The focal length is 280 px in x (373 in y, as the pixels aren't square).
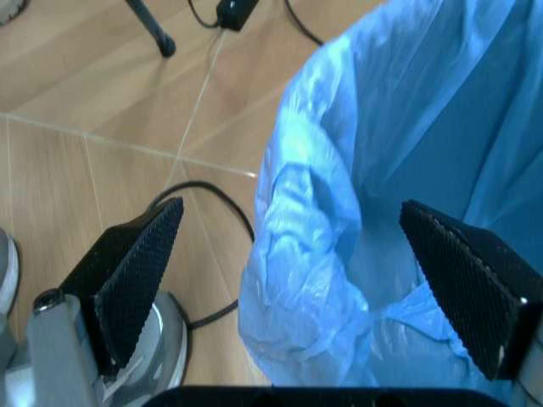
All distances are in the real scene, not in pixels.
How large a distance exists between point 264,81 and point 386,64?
32.3 cm

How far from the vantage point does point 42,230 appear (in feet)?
1.40

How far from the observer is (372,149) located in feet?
0.80

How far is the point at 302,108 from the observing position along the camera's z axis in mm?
145

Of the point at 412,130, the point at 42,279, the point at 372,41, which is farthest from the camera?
the point at 42,279

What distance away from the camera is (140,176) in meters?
0.44

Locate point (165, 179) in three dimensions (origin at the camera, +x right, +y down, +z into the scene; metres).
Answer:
(-0.166, -0.033, 0.433)

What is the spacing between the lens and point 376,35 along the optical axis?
0.532 ft

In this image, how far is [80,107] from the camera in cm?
51.2

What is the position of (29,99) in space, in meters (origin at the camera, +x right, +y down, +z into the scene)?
(-0.475, -0.159, 0.536)

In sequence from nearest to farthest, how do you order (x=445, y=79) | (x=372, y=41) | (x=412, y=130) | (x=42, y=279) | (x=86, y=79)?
(x=372, y=41) < (x=445, y=79) < (x=412, y=130) < (x=42, y=279) < (x=86, y=79)

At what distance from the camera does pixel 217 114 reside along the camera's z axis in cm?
46.5

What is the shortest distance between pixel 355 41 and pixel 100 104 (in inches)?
20.12

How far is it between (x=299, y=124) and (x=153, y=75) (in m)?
0.47

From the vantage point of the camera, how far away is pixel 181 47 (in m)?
0.54

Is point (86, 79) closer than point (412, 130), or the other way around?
point (412, 130)

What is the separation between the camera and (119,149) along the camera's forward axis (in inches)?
18.27

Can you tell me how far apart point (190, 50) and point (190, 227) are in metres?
0.28

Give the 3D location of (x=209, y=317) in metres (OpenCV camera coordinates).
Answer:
(-0.077, 0.105, 0.347)

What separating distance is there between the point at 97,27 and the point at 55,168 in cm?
27.3

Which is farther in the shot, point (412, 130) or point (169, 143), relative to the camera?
point (169, 143)

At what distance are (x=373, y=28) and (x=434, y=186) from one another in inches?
6.37

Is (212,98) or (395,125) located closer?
(395,125)
